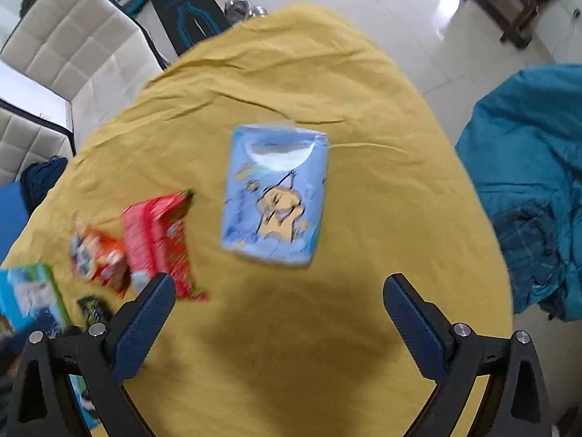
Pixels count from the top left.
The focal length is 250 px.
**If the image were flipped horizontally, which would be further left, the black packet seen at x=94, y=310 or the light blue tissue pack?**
The light blue tissue pack.

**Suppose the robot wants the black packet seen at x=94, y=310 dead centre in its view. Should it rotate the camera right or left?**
Left.

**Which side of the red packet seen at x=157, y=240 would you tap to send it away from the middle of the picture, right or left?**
Right.

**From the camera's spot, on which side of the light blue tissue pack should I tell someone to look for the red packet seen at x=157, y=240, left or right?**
Left.

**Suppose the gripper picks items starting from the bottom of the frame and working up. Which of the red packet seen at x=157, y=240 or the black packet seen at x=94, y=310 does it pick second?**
The red packet.

